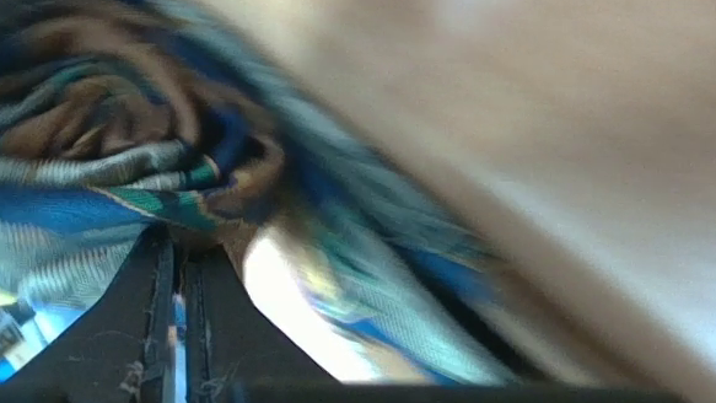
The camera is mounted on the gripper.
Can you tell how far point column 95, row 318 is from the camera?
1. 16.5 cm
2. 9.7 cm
2
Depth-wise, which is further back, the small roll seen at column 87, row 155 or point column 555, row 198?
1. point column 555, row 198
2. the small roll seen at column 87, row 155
2
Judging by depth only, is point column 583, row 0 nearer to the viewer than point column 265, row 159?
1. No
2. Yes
2
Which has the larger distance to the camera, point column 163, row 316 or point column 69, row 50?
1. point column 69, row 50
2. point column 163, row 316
1
